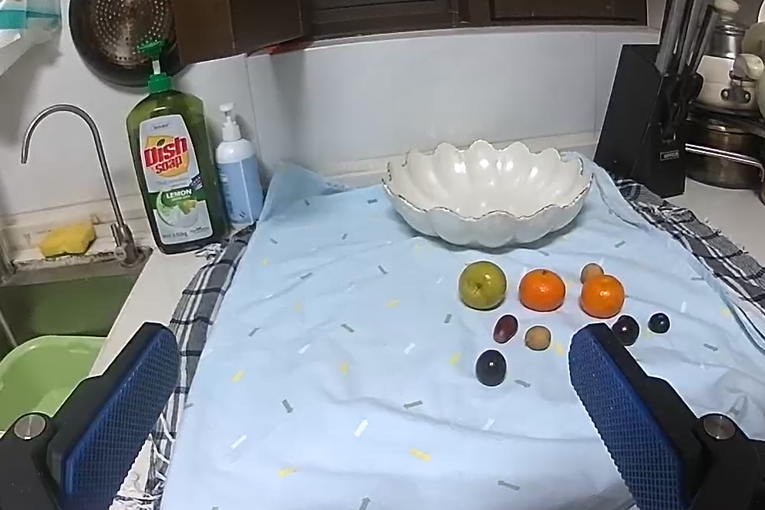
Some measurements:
> The green apple at [484, 285] width, in centimetres?
Around 4.7 cm
> Please tell me whether the pale blue cloth at [347, 483] or the black knife block at [638, 142] is farther from the camera.
The black knife block
> the white scalloped bowl at [480, 197] or the green apple at [484, 285] nearer to camera
The green apple
> how far is the black knife block at [638, 142] from the white scalloped bowl at [480, 197] in real life
I need it in centimetres.
Around 26.5 cm
